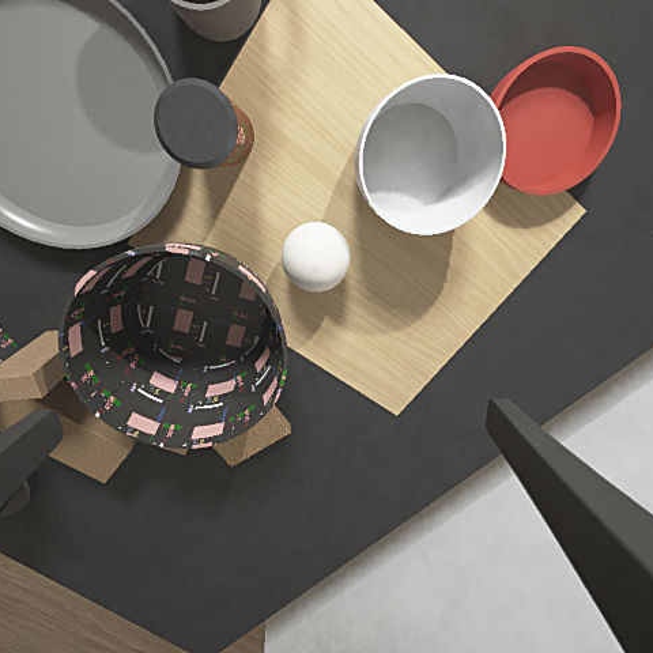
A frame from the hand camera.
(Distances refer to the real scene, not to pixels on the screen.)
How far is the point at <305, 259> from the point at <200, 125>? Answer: Approx. 14 cm
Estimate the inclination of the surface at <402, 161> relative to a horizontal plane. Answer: Approx. 0 deg
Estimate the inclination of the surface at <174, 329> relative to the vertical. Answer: Approx. 90 deg
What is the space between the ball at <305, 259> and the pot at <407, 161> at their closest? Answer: Approx. 4 cm
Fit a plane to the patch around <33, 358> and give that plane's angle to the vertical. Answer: Approx. 0 deg
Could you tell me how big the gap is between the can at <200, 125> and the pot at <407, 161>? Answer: Approx. 9 cm
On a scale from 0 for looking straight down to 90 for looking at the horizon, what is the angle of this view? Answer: Approx. 23 deg
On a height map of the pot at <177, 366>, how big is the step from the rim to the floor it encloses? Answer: Approx. 11 cm
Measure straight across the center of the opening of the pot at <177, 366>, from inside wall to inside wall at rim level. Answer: Approx. 18 cm
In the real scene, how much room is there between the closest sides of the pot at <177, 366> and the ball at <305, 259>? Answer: Approx. 2 cm
